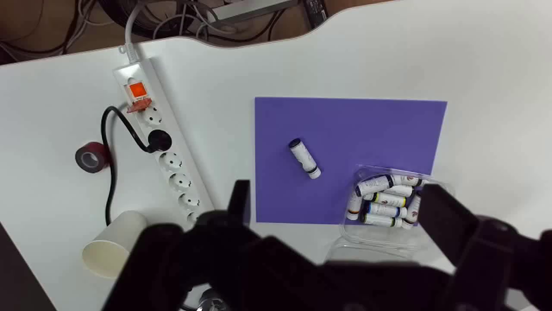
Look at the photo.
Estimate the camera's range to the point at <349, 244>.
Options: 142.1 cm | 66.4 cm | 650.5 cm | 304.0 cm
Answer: 66.4 cm
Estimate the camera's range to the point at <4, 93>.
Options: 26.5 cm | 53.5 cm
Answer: 53.5 cm
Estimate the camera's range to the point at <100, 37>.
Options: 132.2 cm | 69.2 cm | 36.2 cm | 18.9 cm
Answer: 132.2 cm
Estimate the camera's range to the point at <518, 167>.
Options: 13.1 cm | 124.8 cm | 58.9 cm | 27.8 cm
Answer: 58.9 cm
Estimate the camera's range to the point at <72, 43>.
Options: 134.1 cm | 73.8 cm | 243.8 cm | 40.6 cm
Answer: 134.1 cm
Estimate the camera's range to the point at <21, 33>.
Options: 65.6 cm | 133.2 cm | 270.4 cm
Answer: 133.2 cm
